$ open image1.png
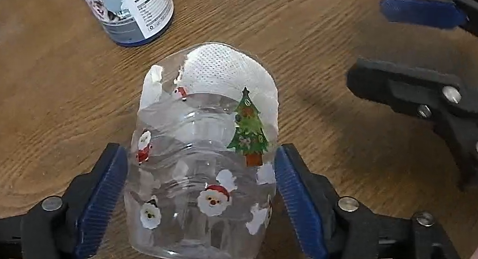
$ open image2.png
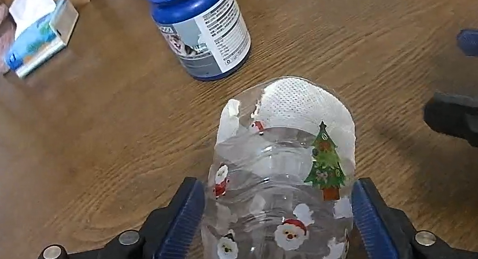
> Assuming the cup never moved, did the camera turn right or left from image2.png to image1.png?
right
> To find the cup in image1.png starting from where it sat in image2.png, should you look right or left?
left
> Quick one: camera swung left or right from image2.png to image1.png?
right
